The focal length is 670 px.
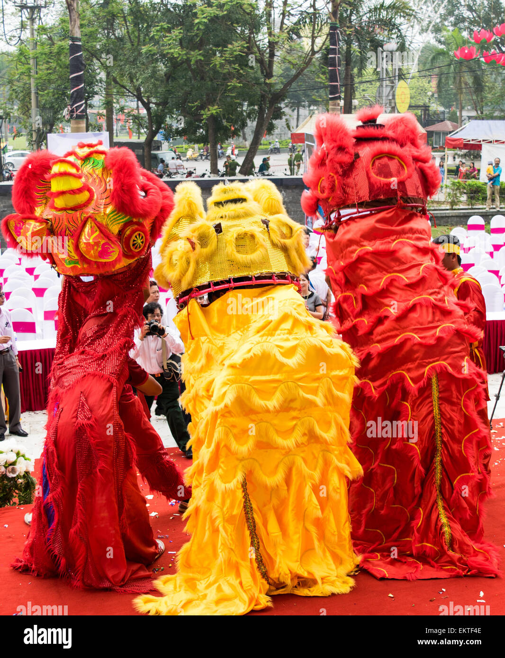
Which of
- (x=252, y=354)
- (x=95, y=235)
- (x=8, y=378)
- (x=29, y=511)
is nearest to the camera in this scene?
(x=252, y=354)

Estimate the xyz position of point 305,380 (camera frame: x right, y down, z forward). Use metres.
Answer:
(0.23, 0.22, 2.90)

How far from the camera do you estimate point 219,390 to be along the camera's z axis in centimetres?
288

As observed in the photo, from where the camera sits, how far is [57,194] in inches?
134

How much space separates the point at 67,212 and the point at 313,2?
62.4 feet

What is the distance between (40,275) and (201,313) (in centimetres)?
659

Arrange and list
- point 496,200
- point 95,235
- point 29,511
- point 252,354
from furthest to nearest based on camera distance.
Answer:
point 496,200 > point 29,511 > point 95,235 > point 252,354

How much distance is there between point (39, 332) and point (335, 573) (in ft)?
17.5

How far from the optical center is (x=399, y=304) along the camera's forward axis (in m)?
3.33

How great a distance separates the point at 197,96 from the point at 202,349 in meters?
17.8

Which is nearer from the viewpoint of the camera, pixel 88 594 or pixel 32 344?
pixel 88 594

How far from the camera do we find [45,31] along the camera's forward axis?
20859 mm

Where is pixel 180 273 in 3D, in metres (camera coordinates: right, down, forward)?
(-0.35, -0.27, 3.26)

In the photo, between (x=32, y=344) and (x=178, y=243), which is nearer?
(x=178, y=243)

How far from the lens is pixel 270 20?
64.9 feet

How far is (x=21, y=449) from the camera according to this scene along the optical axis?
14.8 ft

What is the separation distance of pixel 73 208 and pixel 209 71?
17228 millimetres

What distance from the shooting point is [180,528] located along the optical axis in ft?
13.7

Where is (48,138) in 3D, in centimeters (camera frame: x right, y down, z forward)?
(-283, -264, 932)

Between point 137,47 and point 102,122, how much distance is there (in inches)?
527

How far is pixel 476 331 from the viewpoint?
10.9 ft

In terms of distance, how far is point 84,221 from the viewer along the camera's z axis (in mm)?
3443
